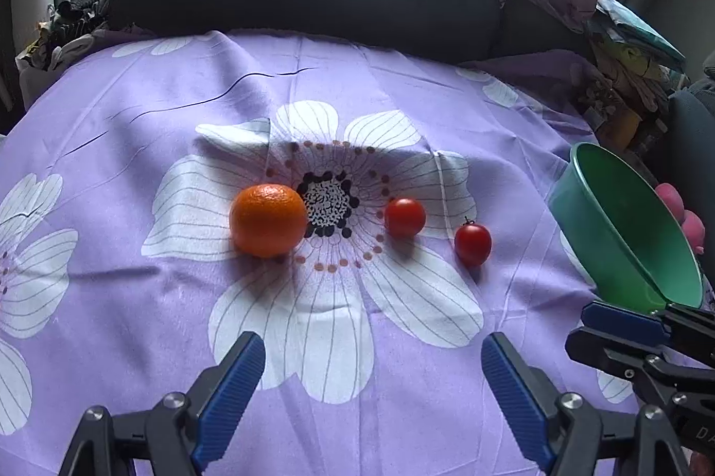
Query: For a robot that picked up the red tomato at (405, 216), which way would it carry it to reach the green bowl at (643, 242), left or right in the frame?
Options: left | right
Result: right
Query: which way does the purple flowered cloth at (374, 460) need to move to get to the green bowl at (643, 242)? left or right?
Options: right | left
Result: right
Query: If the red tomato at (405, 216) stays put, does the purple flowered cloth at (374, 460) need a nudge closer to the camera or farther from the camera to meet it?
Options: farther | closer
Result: farther
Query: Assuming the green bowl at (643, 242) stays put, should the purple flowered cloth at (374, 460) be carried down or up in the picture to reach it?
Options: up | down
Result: up
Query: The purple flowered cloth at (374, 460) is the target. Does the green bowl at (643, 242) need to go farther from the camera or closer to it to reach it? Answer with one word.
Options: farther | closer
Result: closer
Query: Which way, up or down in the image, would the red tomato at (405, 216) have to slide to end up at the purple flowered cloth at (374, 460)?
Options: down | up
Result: down
